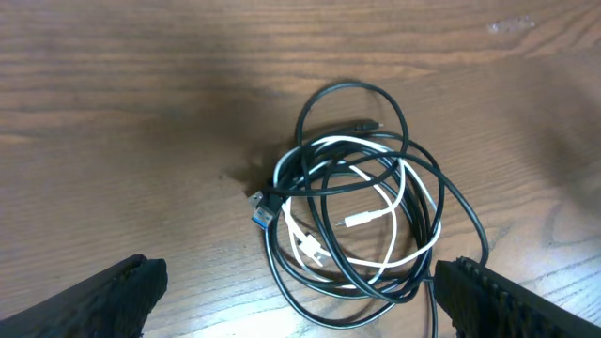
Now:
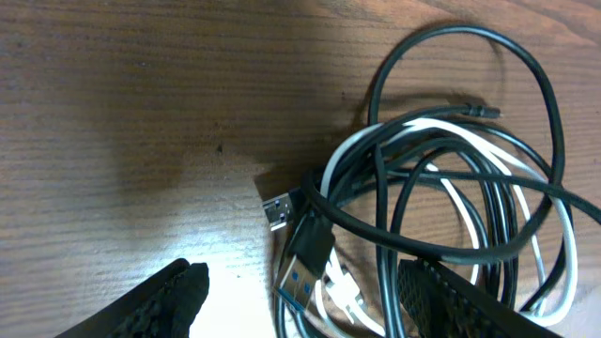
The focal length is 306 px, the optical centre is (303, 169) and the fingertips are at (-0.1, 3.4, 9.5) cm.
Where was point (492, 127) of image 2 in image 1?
[377, 133]
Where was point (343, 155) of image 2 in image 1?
[282, 163]
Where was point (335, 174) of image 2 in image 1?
[280, 173]
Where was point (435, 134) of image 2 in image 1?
[340, 144]
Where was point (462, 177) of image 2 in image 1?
[362, 164]
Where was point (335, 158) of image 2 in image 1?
[278, 166]
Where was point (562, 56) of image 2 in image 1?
[417, 83]
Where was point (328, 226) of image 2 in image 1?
[281, 199]
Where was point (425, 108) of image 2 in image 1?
[330, 131]
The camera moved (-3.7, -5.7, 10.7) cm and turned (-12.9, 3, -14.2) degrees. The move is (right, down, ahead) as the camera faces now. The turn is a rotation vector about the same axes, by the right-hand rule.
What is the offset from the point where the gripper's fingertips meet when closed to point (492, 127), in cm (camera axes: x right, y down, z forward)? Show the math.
Match in image 1: (377, 133)
Lens distortion: small
With the camera's turn undone = (377, 133) rotated by (12.9, -3, 14.2) degrees = (379, 80)
Parallax in x = 379 - 492 = -113 px
Pixels from centre = 379 - 303 = 76 px
Depth = (focal length × move right - pixels from centre × move ahead) / parallax = (306 × (-3.7) - 76 × 10.7) / (-113) = (-1132.2 - 813.2) / (-113) = -1945.4 / (-113) = 17.2 cm
Right of the camera ≈ 10.8 cm
Down from the camera ≈ -2.4 cm
Offset = (right, down, depth) - fingertips = (10.8, -2.4, 17.2) - (-0.1, 3.4, 9.5) = (10.9, -5.8, 7.7) cm
Would the fingertips close on that exact spot? no
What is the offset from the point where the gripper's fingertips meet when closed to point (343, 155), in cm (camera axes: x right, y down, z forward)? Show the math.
Match in image 1: (282, 163)
Lens distortion: small
With the camera's turn undone = (282, 163) rotated by (12.9, -3, 14.2) degrees = (276, 86)
Parallax in y = 86 - 155 = -69 px
Pixels from centre = 86 - 169 = -83 px
Depth = (focal length × move down - pixels from centre × move ahead) / parallax = (306 × (-5.7) - (-83) × 10.7) / (-69) = (-1744.2 - (-888.1)) / (-69) = -856.1 / (-69) = 12.4 cm
Right of the camera = (x - centre x) × depth / focal length = (343 - 303) × 12.4 / 306 = 1.6 cm
Down from the camera = (y - centre y) × depth / focal length = (155 - 169) × 12.4 / 306 = -0.6 cm
Offset = (right, down, depth) - fingertips = (1.6, -0.6, 12.4) - (-0.1, 3.4, 9.5) = (1.7, -4.0, 2.9) cm
Would the fingertips close on that exact spot? no
